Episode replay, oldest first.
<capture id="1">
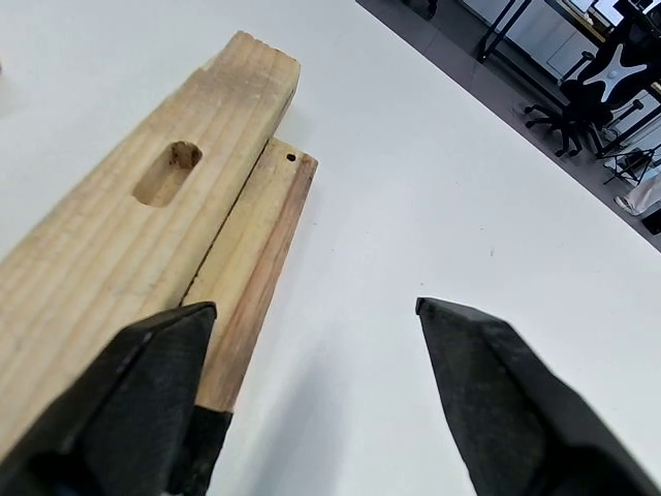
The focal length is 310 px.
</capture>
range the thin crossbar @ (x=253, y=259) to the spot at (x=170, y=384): 6 cm
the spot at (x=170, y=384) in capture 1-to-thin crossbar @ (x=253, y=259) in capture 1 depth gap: 5 cm
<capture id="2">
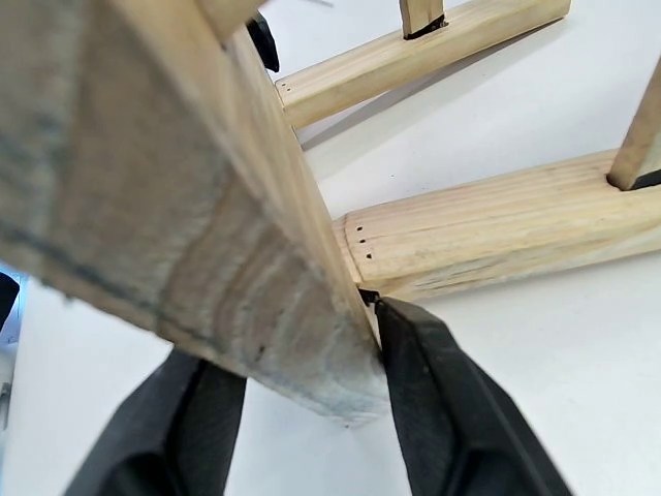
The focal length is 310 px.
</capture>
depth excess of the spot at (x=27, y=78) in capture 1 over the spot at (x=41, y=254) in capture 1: 5 cm
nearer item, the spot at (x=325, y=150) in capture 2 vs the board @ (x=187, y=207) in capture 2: the board @ (x=187, y=207) in capture 2
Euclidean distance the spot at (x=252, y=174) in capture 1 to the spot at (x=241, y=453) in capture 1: 11 cm
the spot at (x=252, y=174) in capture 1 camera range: 14 cm
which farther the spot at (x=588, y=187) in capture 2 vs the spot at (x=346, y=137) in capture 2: the spot at (x=346, y=137) in capture 2
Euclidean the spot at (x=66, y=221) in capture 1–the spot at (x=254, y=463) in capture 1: 10 cm
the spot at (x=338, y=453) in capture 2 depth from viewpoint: 11 cm
